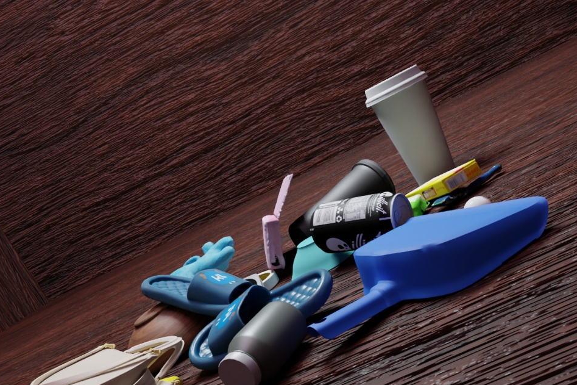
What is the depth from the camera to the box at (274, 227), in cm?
107.9
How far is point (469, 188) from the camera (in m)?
0.90
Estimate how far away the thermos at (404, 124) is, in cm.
110.6
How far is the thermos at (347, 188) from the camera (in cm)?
107.1
